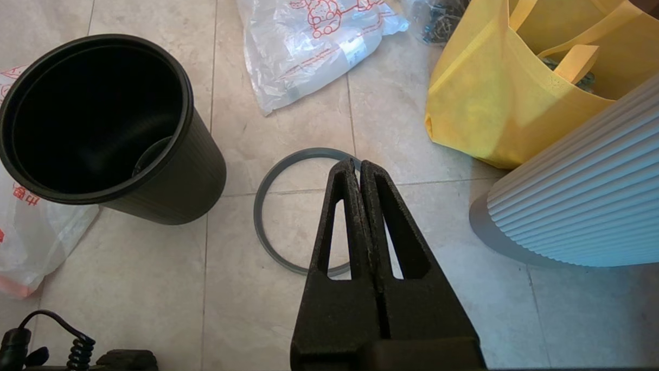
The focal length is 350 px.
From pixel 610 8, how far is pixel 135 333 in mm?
892

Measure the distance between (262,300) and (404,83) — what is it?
0.541 m

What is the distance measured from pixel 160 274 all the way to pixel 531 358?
0.695m

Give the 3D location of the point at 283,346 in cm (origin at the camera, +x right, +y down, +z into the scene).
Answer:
(-8.2, 28.8, 62.4)

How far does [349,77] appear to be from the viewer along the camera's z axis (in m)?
0.775

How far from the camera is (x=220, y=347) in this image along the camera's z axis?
627mm

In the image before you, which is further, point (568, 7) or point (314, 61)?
point (314, 61)

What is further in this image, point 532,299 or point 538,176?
point 532,299

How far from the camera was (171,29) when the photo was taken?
32.10 inches

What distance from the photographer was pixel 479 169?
0.716m

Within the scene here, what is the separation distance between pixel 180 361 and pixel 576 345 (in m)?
0.710

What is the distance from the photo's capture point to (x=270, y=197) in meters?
0.701

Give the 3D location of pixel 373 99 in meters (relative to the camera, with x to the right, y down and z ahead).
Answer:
(0.095, -0.187, 0.759)

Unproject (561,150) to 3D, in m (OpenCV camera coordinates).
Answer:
(0.278, -0.042, 0.414)

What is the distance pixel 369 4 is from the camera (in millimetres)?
703

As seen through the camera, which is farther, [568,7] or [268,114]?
[268,114]

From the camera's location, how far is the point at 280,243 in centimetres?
67.6

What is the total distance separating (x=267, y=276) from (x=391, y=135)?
381 mm

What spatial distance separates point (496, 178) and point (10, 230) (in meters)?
0.910

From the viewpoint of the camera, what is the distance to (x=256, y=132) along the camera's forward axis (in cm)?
73.9

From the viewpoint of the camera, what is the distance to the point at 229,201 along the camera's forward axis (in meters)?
0.700
